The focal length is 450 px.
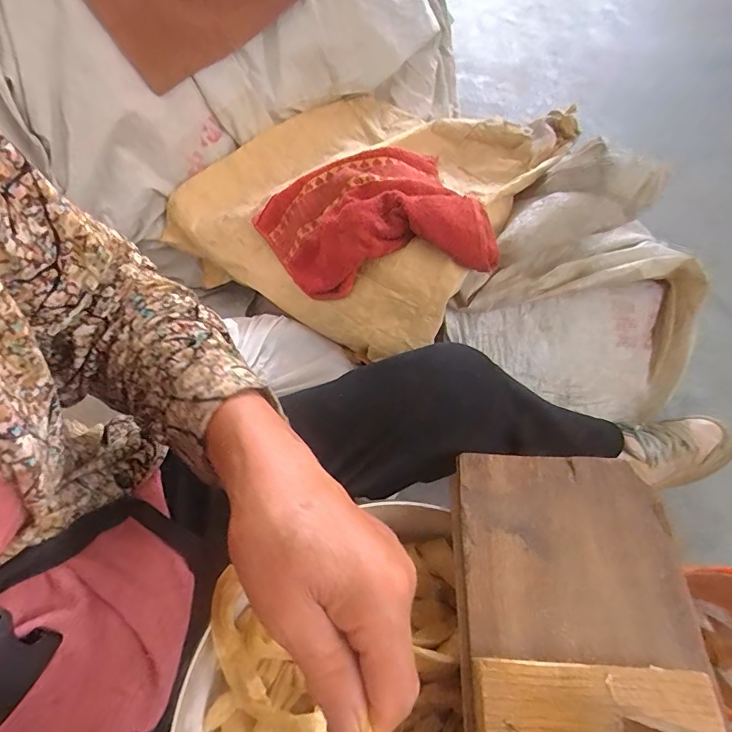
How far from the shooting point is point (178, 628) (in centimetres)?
31.3

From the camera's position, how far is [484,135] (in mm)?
616

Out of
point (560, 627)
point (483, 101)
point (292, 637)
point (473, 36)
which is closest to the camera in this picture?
point (292, 637)

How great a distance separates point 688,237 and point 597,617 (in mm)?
1041

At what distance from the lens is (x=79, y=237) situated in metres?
0.24

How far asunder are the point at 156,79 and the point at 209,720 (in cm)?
81.6

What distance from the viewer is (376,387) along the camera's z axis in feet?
1.22

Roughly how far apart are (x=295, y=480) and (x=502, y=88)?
48.65 inches

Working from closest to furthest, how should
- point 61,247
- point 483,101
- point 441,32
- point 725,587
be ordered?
point 61,247, point 725,587, point 441,32, point 483,101

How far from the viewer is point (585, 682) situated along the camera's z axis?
0.897 ft

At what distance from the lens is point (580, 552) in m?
0.33

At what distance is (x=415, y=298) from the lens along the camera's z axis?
517 mm

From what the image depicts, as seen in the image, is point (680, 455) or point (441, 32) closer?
point (680, 455)

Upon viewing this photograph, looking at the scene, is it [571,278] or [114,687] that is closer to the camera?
[114,687]

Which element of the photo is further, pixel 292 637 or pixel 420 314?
pixel 420 314

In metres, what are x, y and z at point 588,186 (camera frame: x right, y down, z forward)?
(0.253, -0.204, 0.509)

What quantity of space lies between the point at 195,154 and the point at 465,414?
66.2cm

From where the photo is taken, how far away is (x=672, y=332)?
61.9 cm

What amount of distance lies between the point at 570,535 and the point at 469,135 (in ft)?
1.74

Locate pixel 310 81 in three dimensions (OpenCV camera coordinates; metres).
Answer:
(-0.095, -0.490, 0.769)

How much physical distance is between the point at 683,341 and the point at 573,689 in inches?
20.70

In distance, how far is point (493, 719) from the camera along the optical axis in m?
0.26

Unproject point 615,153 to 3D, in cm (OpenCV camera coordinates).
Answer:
(27.2, -23.1, 48.7)
